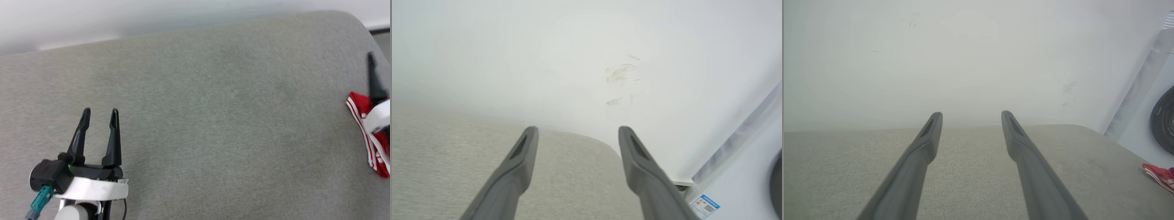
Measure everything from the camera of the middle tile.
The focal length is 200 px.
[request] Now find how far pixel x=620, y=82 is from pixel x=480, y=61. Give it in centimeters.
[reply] 37.7
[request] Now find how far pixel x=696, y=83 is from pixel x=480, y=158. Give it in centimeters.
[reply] 62.6
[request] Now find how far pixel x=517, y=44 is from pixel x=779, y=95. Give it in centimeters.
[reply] 85.4
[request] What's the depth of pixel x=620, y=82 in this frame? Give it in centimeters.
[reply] 60.0
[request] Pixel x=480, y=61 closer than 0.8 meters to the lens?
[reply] yes
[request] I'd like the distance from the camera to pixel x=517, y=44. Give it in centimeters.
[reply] 49.7
